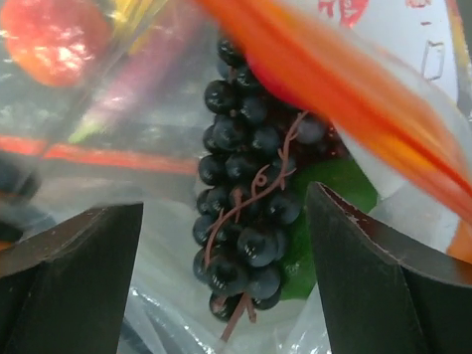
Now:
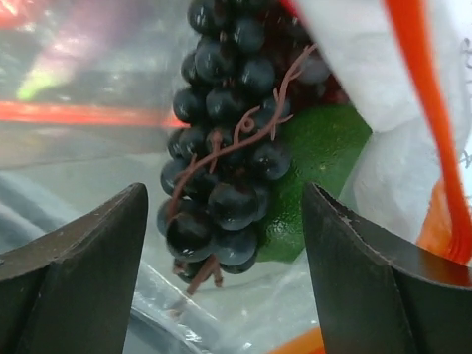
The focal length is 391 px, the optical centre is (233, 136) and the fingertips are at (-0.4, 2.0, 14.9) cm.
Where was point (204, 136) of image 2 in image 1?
[227, 194]
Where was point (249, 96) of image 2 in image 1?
[260, 159]
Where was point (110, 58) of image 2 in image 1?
[148, 113]
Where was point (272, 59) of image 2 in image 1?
[275, 126]
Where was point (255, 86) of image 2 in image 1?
[264, 149]
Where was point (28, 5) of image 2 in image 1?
[86, 69]
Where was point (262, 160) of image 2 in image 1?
[276, 209]
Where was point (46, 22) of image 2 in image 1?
[99, 83]
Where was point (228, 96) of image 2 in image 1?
[242, 160]
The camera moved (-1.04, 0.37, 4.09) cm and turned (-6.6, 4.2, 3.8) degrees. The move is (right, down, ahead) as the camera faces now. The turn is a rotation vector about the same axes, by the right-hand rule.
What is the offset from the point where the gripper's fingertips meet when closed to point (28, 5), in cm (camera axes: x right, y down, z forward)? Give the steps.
Same point in image 1: (86, 69)
Lens distortion: small
Corrected for the turn = (86, 69) rotated by (6.6, -4.2, -3.8) degrees = (42, 30)
Parallax in y = 30 − 5 = 25 px
Pixels from centre = 30 − 136 = -106 px
Depth = (focal length × move down − pixels from centre × move ahead) / parallax = (391 × 0.37 − (-106) × 4.09) / 25 = (144.67 − (-433.54)) / 25 = 578.21 / 25 = 23.1 cm
Right of the camera ≈ -12.2 cm
Down from the camera ≈ -7.9 cm
Offset = (right, down, depth) − fingertips = (-12.2, -7.9, 23.1) − (-0.4, 2.0, 14.9) = (-11.8, -9.9, 8.2) cm
Between the fingers? no
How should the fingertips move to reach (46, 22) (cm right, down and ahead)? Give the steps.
Same point in image 1: (99, 83)
Lens distortion: small
Corrected for the turn = (99, 83) rotated by (6.6, -4.2, -3.8) degrees = (58, 44)
Parallax in y = 44 − 22 = 22 px
Pixels from centre = 44 − 136 = -92 px
Depth = (focal length × move down − pixels from centre × move ahead) / parallax = (391 × 0.37 − (-92) × 4.09) / 22 = (144.67 − (-376.28)) / 22 = 520.95 / 22 = 23.7 cm
Right of the camera ≈ -11.5 cm
Down from the camera ≈ -7.0 cm
Offset = (right, down, depth) − fingertips = (-11.5, -7.0, 23.7) − (-0.4, 2.0, 14.9) = (-11.1, -9.0, 8.8) cm
Between the fingers? no
